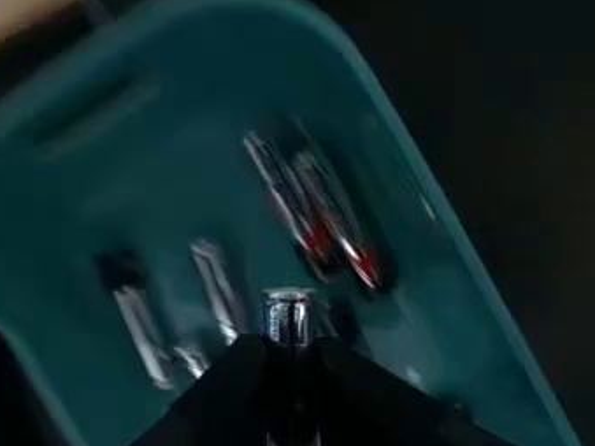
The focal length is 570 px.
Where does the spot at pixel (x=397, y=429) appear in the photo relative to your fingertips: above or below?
Below.

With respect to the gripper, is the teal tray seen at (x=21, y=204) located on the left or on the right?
Left.

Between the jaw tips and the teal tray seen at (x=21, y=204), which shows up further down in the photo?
The jaw tips.

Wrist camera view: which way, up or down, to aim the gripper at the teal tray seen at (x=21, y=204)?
Up.

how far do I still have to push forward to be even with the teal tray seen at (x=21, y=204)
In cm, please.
About 4.2 centimeters.

